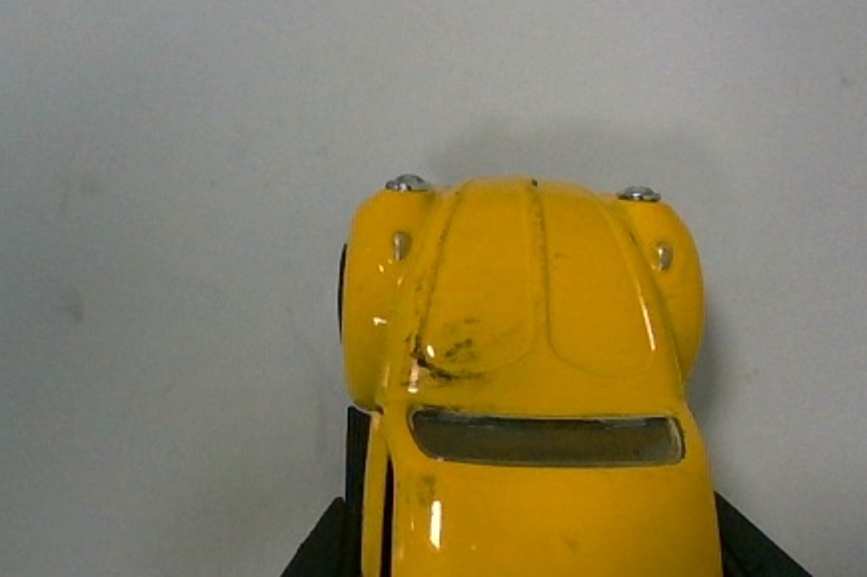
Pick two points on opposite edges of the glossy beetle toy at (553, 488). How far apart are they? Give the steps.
True size ≈ 3.6 cm
Opposite edges: (365, 490), (710, 488)
Apparent size = √((710 - 365)² + (490 - 488)²) = 345 px
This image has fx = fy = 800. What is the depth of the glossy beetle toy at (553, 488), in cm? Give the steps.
Distance from the camera = focal length × true size / apparent size = 800 × 3.6 / 345 = 8.3 cm
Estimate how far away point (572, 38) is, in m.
0.15
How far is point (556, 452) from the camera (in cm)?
8.3
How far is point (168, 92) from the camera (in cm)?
13.8
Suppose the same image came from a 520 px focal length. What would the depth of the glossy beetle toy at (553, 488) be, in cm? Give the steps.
Distance from the camera = focal length × true size / apparent size = 520 × 3.6 / 345 = 5.4 cm
